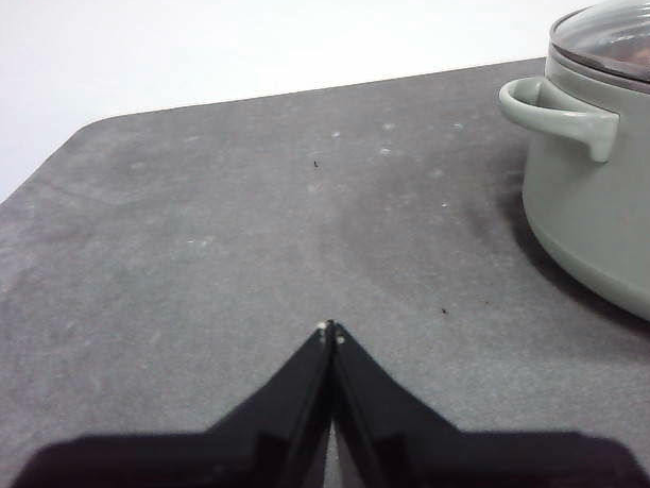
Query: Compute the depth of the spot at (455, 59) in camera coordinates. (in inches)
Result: ~29 in
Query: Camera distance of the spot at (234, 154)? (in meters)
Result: ~0.57 m
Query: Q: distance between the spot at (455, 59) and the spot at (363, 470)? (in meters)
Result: ~0.77 m
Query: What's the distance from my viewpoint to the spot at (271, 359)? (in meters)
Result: ~0.29 m
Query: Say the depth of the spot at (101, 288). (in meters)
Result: ~0.37 m
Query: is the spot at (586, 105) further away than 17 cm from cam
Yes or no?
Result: yes
